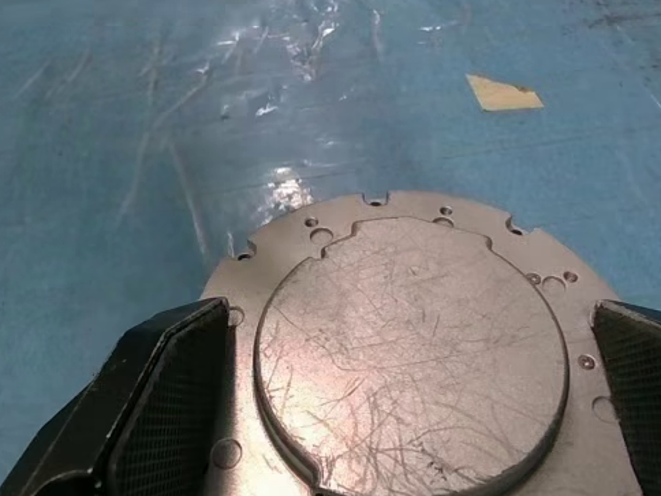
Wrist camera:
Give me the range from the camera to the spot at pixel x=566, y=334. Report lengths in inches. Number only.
3.9
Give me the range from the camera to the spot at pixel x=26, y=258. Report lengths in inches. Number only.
7.0
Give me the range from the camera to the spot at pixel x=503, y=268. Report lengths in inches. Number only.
4.0
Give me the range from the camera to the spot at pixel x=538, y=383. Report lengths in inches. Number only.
3.3
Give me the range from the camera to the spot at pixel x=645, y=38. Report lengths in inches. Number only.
9.7
